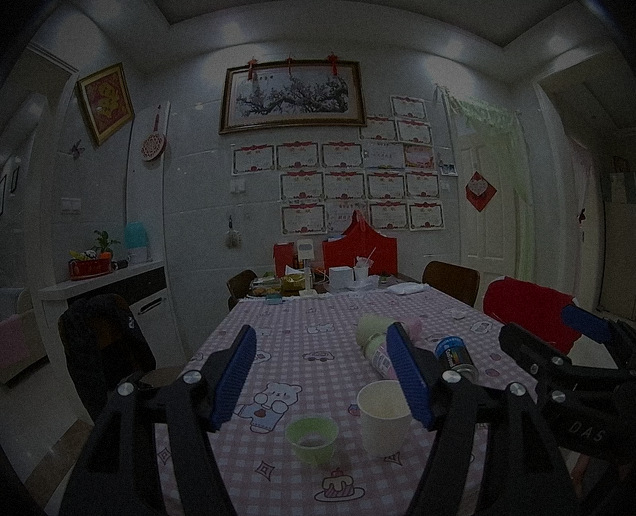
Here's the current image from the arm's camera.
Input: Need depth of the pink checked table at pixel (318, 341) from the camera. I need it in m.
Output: 0.59m
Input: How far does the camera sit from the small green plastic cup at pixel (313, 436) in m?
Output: 0.27m
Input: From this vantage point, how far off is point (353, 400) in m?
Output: 0.35m
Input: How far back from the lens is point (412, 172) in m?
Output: 1.46m
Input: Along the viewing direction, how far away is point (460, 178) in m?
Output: 1.49m
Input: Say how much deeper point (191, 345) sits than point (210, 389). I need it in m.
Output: 1.44m
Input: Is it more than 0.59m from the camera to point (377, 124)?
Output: Yes
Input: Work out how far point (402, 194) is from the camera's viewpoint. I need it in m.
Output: 1.48m
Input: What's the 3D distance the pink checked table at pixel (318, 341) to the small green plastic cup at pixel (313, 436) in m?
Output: 0.31m
